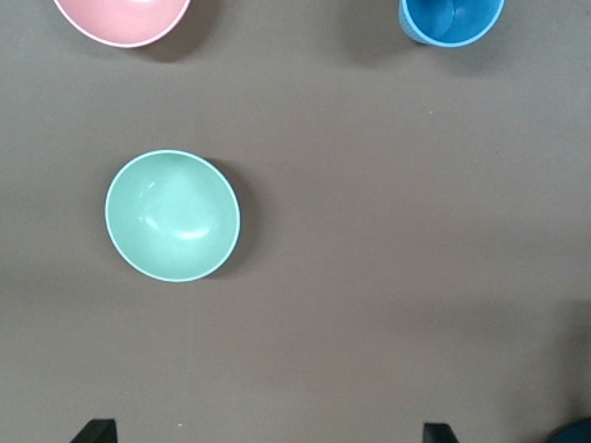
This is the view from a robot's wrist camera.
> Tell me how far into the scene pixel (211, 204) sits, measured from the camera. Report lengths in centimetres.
57.0 cm
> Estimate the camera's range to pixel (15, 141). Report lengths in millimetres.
568 mm
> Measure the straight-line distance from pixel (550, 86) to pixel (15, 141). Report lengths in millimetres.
570 mm
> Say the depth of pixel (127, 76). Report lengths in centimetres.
54.8 cm
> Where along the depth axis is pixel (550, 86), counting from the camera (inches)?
21.1 in
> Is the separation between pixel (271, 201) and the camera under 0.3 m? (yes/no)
no
